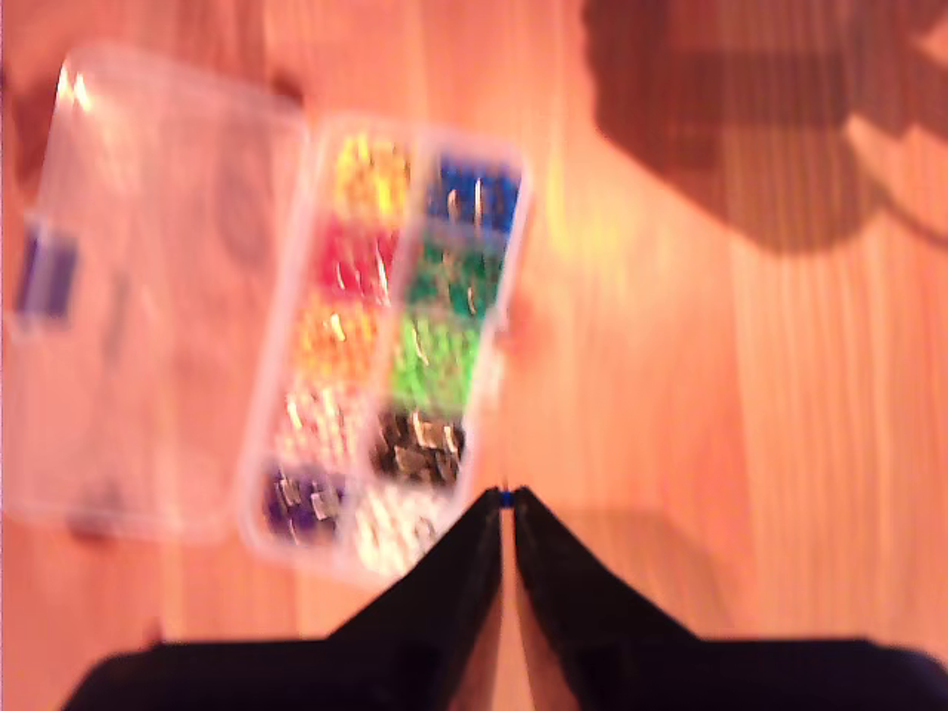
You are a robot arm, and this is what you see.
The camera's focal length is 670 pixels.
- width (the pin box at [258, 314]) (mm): 133
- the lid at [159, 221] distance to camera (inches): 8.8
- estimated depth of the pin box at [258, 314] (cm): 21.8
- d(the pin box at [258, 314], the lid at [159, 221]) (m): 0.047
